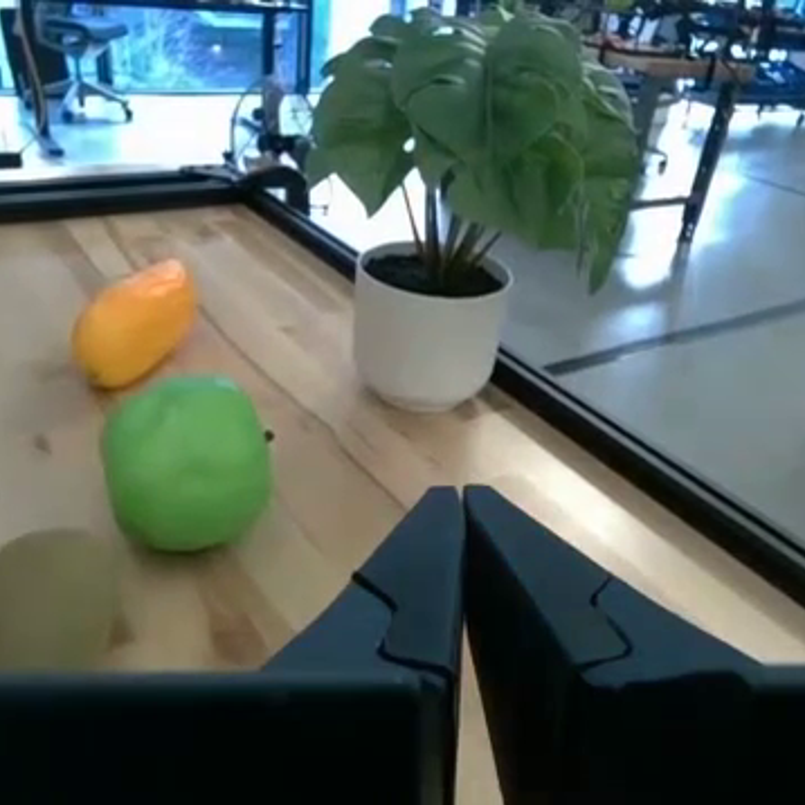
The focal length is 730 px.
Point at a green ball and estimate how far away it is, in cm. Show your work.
Pixel: (181, 441)
Endpoints: (170, 378), (204, 548)
Apparent size = √((204 − 170)² + (548 − 378)²) = 173 px
True size ≈ 7.4 cm
Distance = focal length × true size / apparent size = 730 × 7.4 / 173 = 31.2 cm
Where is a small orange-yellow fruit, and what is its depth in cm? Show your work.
Pixel: (136, 318)
Endpoints: (108, 286), (163, 357)
Apparent size = √((163 − 108)² + (357 − 286)²) = 90 px
True size ≈ 5.4 cm
Distance = focal length × true size / apparent size = 730 × 5.4 / 90 = 43.8 cm
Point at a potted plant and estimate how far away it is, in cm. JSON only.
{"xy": [471, 102], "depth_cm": 32.0}
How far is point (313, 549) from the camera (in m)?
0.345
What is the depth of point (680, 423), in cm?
215.9
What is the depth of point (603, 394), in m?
2.283
